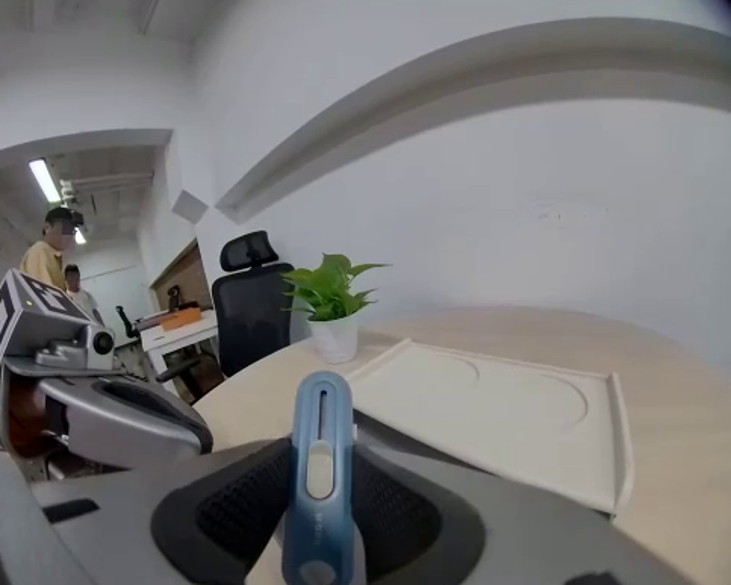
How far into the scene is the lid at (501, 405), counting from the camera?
17.3cm

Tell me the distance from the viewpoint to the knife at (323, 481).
8.4cm

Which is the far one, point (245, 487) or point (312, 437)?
Point (312, 437)

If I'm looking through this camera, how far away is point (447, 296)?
80.1cm

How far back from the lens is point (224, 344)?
107.5cm

